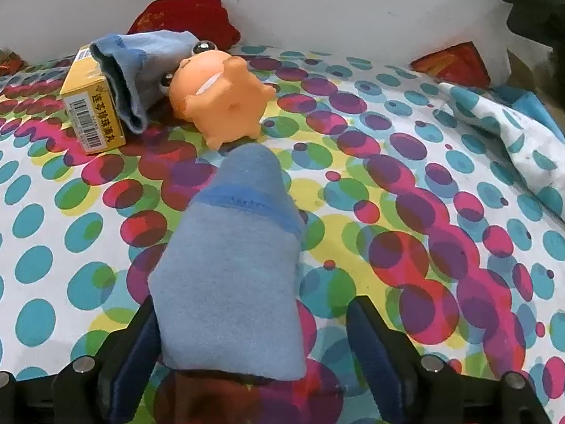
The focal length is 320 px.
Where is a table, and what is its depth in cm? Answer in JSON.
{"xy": [3, 282], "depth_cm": 12.5}
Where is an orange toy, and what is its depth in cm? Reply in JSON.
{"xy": [223, 97], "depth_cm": 15.3}
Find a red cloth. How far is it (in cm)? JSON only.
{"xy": [184, 19], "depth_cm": 22.7}
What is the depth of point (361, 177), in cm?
17.1
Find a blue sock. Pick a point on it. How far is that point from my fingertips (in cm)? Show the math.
Where the fingertips would meet: pixel (260, 306), depth ≈ 12.9 cm
Blue sock: pixel (230, 276), depth ≈ 9.1 cm
Ahead = object depth - fingertip depth = 9.1 - 12.9 = -3.8 cm
Right of the fingertips ≈ -0.9 cm
Down from the fingertips ≈ -2.0 cm
Straight-line distance = sqrt(ahead^2 + right^2 + down^2) = sqrt((-3.8)^2 + (-0.9)^2 + (-2.0)^2) = 4.4 cm
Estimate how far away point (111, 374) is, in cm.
6.6
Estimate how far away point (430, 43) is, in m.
0.25
